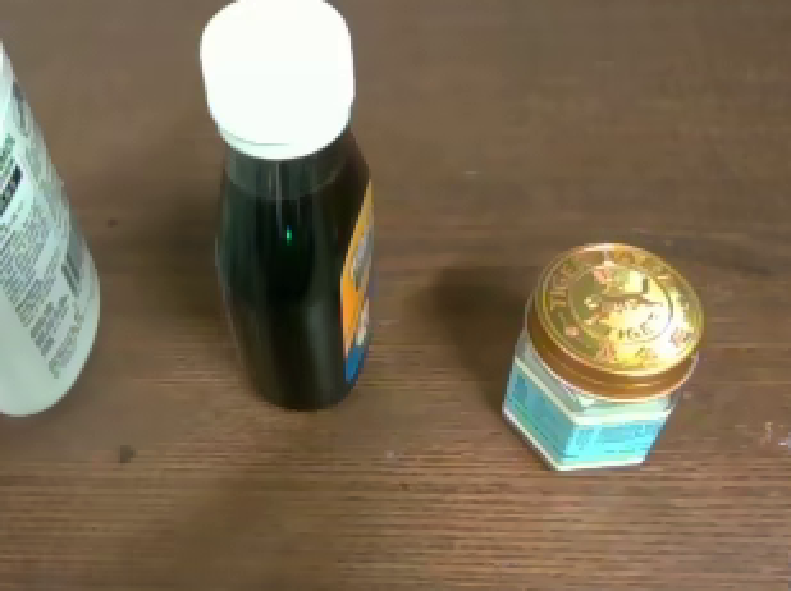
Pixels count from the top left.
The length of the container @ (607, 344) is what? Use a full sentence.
In real life, the container @ (607, 344) is about 6.0 cm long.
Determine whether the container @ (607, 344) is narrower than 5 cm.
yes
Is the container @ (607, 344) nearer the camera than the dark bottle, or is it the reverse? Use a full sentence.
Of the container @ (607, 344) and the dark bottle, nearest the camera position is the dark bottle.
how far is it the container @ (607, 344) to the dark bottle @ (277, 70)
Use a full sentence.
The direct distance between the container @ (607, 344) and the dark bottle @ (277, 70) works out to 9.5 cm.
